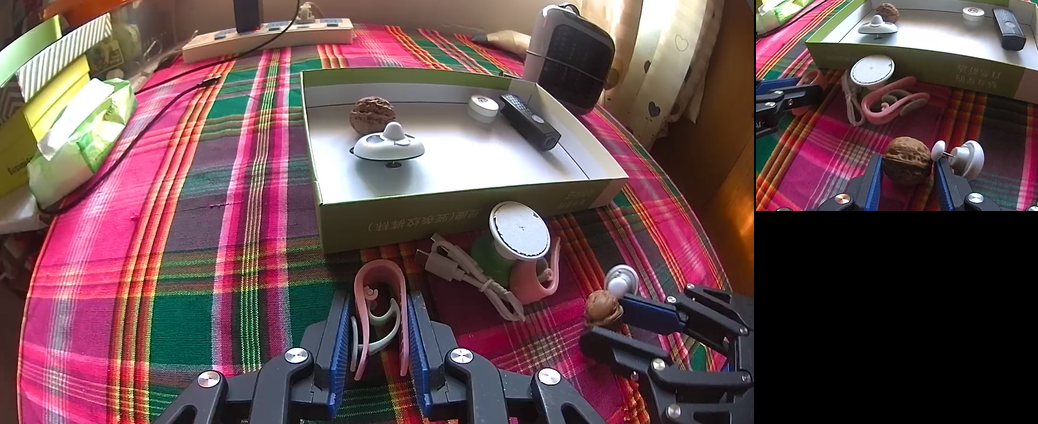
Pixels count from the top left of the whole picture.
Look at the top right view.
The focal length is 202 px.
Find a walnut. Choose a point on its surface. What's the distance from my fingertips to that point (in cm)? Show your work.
Where the fingertips would meet: at (907, 165), depth: about 12.9 cm
Walnut: at (907, 165), depth: about 10.8 cm
Forward = object depth - fingertip depth = 10.8 - 12.9 = -2.1 cm
Right of the fingertips: about 0.0 cm
Down from the fingertips: about -0.6 cm
Distance = sqrt(forward^2 + right^2 + down^2) = sqrt((-2.1)^2 + 0.0^2 + (-0.6)^2) = 2.2 cm
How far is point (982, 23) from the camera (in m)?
0.23
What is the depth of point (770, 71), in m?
0.23
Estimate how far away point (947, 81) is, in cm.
16.2
